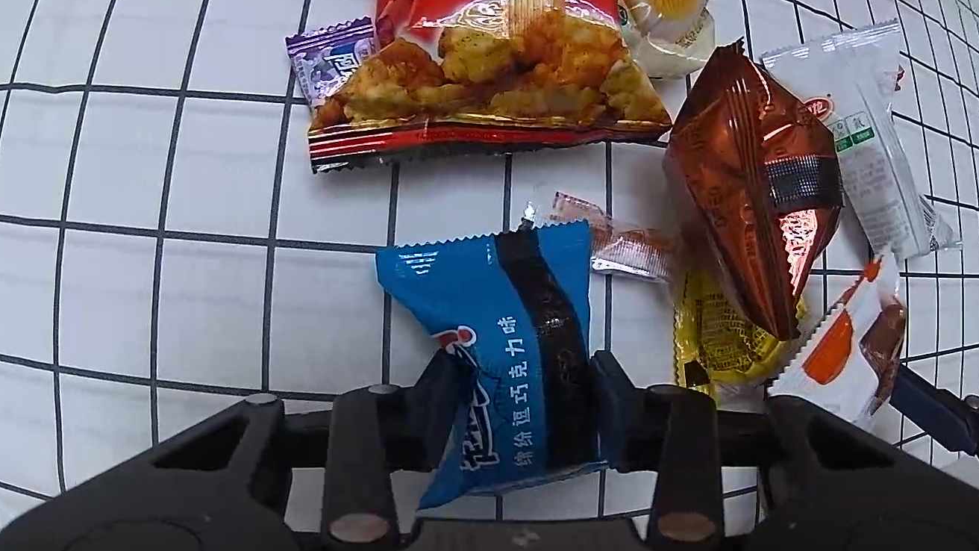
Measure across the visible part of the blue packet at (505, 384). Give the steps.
Actual size: about 7.0 cm
Edge pixels: (479, 236), (524, 488)
Size in pixels = sqrt((524 - 479)^2 + (488 - 236)^2) = 256 px
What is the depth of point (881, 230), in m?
0.21
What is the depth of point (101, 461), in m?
0.13
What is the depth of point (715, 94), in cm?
15.0
